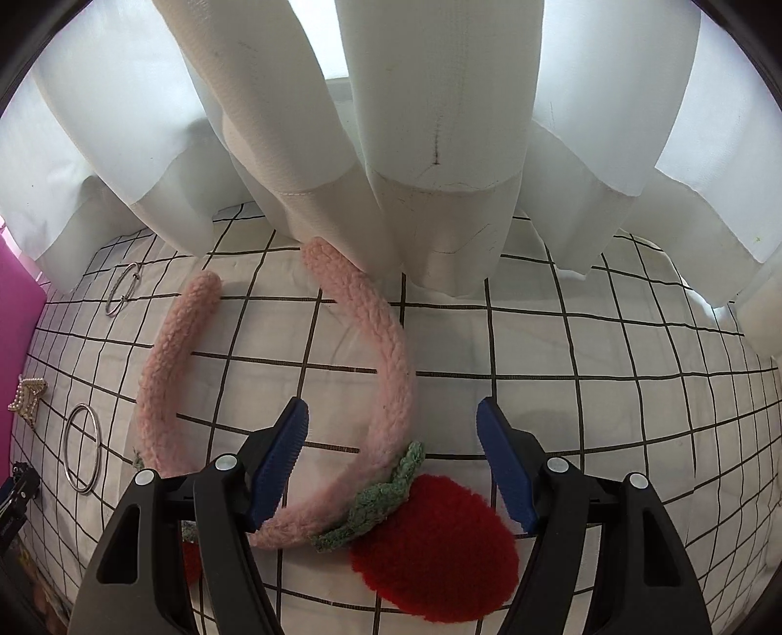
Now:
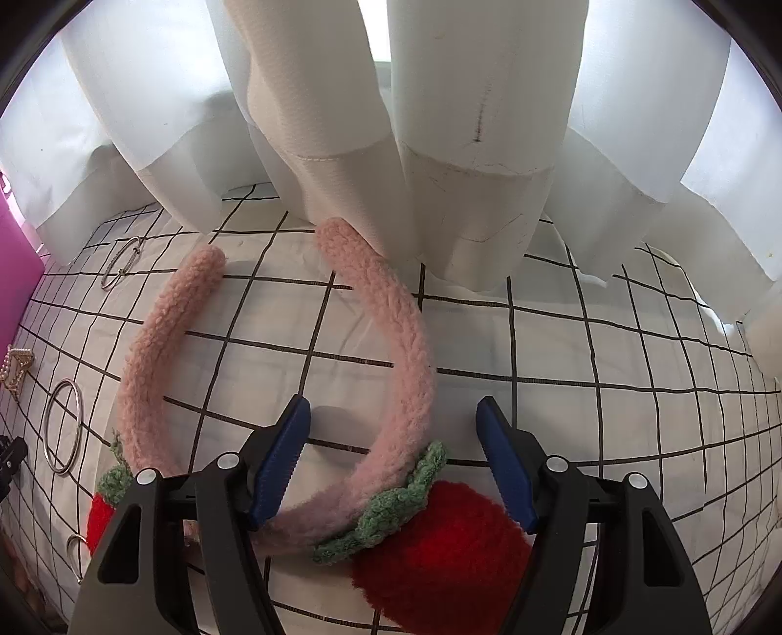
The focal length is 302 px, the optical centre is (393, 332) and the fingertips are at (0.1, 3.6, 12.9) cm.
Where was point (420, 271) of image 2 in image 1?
[401, 280]
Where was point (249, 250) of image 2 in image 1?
[242, 270]
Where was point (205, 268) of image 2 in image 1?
[203, 293]
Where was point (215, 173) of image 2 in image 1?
[204, 196]
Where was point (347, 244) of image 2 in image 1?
[330, 262]
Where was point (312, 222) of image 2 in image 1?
[298, 240]
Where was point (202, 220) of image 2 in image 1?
[195, 244]
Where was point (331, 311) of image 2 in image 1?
[321, 325]
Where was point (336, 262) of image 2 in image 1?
[321, 280]
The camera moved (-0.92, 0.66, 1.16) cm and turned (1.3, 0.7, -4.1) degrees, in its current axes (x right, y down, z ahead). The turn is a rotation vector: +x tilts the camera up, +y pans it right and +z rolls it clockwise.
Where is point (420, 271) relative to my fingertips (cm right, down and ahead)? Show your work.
In image 1: (401, 280)
Lens distortion: small
Without the rotation = (401, 280) rotated by (-1.3, -0.7, 4.1) degrees = (401, 288)
Disparity in x = 401 - 420 = -19 px
Pixels from centre = 401 - 393 = 8 px
Depth = (focal length × move right - pixels from centre × move ahead) / disparity = (302 × (-0.92) - 8 × 1.16) / (-19) = (-277.84 - 9.28) / (-19) = -287.12 / (-19) = 15.1 cm
Right of the camera = (x - centre x) × depth / focal length = (420 - 393) × 15.1 / 302 = 1.3 cm
Down from the camera = (y - centre y) × depth / focal length = (271 - 332) × 15.1 / 302 = -3.1 cm
Offset = (right, down, depth) - fingertips = (1.3, -3.1, 15.1) - (0.1, 3.6, 12.9) = (1.2, -6.7, 2.2) cm
Would closing now pinch that exact spot? no
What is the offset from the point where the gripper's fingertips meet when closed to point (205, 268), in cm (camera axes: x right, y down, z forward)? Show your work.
In image 1: (203, 293)
Lens distortion: large, but it has little effect on this depth
Without the rotation = (203, 293) rotated by (-1.3, -0.7, 4.1) degrees = (201, 286)
Disparity in y = 286 - 268 = 18 px
Pixels from centre = 286 - 332 = -46 px
Depth = (focal length × move down - pixels from centre × move ahead) / disparity = (302 × 0.66 - (-46) × 1.16) / 18 = (199.32 - (-53.36)) / 18 = 252.68 / 18 = 14.0 cm
Right of the camera ≈ -10.4 cm
Down from the camera ≈ -3.5 cm
Offset = (right, down, depth) - fingertips = (-10.4, -3.5, 14.0) - (0.1, 3.6, 12.9) = (-10.5, -7.1, 1.1) cm
Would closing now pinch that exact spot? no
